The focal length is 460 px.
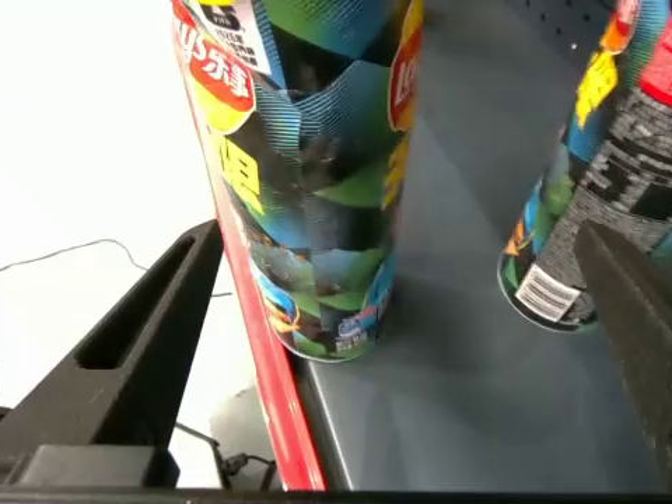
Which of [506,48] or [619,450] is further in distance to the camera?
[506,48]

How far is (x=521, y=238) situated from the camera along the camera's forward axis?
0.23m

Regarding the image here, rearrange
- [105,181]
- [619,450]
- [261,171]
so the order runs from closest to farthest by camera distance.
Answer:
[261,171] < [619,450] < [105,181]

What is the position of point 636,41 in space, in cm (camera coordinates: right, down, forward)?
(9.3, -6.5, 13.9)

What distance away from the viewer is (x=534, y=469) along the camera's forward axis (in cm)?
20.5

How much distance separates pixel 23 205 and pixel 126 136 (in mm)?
378

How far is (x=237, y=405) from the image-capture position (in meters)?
1.11

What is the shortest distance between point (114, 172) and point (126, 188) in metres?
0.09

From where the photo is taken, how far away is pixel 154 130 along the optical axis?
1614mm

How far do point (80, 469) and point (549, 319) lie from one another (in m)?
0.23

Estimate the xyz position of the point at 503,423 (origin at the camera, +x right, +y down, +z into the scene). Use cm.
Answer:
(7.9, 8.1, 21.6)

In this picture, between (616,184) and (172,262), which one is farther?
(616,184)

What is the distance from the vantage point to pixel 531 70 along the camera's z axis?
37.6cm

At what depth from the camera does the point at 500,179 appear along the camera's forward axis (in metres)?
0.31

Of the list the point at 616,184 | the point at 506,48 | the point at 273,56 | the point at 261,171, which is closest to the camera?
the point at 273,56

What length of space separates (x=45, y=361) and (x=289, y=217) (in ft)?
4.32

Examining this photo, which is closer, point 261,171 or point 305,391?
point 261,171

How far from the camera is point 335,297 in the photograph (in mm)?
185

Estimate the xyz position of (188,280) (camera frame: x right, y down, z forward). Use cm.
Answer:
(-3.3, 0.7, 10.6)

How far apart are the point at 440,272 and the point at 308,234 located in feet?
0.46

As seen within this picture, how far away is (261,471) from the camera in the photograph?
0.98 m

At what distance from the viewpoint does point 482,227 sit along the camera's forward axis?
28.7 centimetres

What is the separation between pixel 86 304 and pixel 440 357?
1.28 meters
